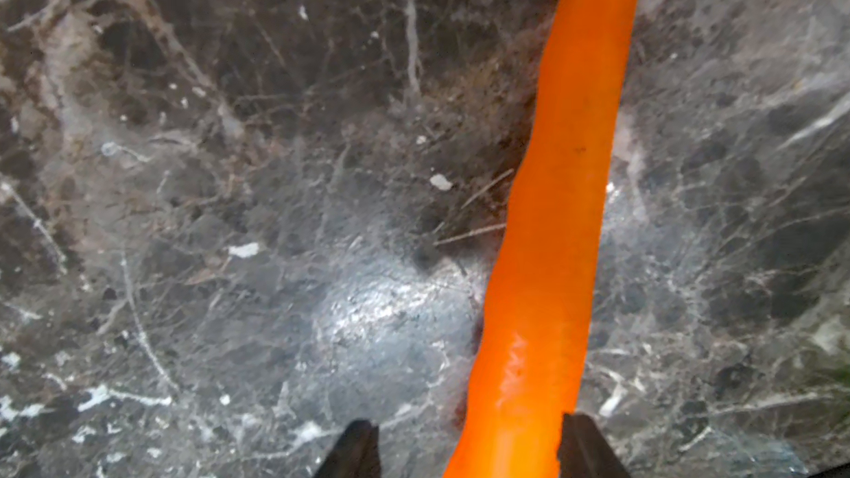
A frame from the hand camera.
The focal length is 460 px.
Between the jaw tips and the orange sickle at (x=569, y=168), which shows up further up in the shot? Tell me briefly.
The orange sickle at (x=569, y=168) is further up in the shot.

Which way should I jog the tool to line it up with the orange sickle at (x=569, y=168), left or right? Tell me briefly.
Going by the photo, right.

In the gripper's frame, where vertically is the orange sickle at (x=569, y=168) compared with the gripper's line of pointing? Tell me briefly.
4.5 cm up relative to the gripper axis.

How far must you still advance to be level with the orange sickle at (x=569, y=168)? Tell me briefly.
That'd be 2.8 cm.

